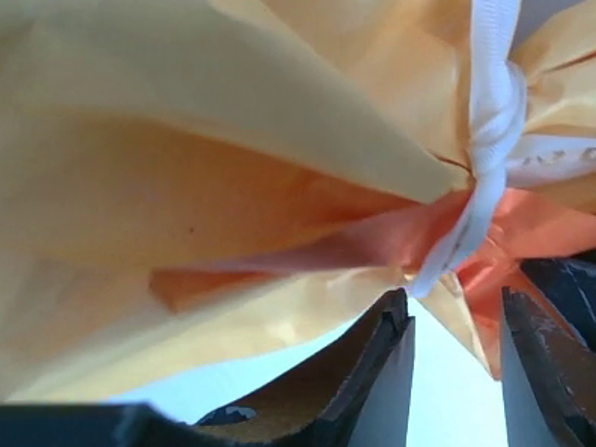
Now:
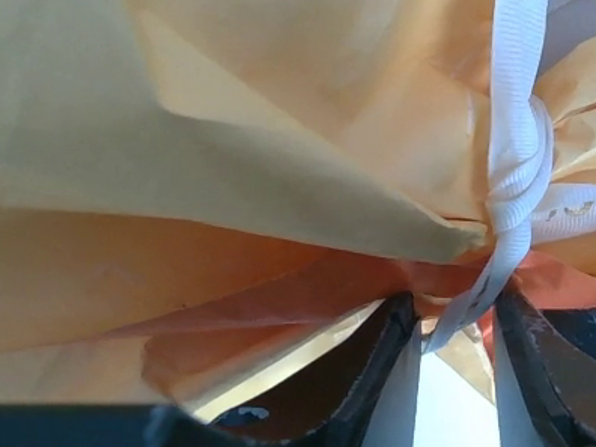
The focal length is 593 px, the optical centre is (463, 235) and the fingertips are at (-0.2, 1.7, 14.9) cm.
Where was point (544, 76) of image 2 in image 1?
[520, 43]
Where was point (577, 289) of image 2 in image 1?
[550, 233]
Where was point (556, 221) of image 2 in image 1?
[529, 169]
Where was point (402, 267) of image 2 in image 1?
[393, 207]
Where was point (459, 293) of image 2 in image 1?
[443, 234]
